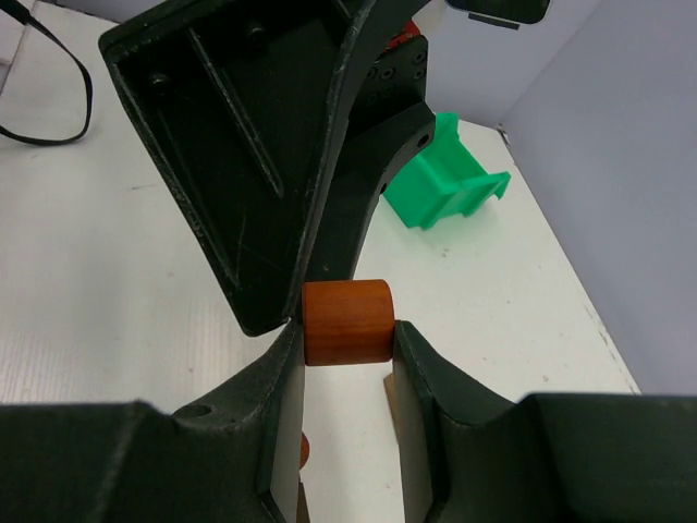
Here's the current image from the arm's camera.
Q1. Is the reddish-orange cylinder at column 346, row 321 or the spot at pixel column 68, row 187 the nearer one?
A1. reddish-orange cylinder at column 346, row 321

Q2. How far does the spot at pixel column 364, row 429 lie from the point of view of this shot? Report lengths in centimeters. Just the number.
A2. 34.6

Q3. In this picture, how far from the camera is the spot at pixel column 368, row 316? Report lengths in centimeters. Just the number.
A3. 13.8

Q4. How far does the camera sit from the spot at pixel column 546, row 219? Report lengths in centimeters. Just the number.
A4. 68.4

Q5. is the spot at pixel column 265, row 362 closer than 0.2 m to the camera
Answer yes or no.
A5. Yes

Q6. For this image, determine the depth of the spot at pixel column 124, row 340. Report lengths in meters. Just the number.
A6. 0.308

